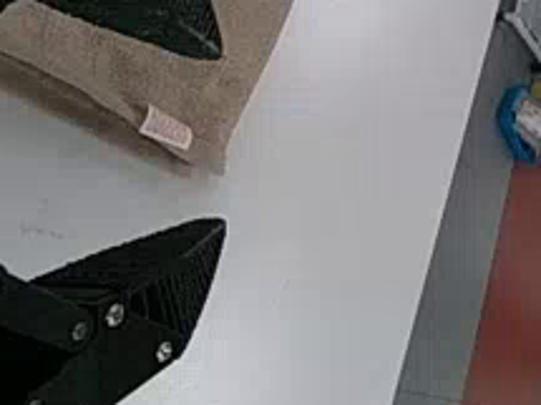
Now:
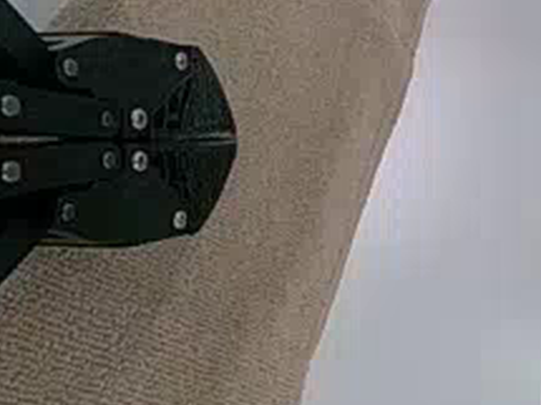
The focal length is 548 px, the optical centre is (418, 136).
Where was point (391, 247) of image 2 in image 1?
out of view
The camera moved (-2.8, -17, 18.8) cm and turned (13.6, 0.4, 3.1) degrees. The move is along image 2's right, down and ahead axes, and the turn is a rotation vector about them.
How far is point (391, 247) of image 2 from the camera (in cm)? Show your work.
In image 1: out of view, so can't triangulate
Depth ≈ 32.2 cm
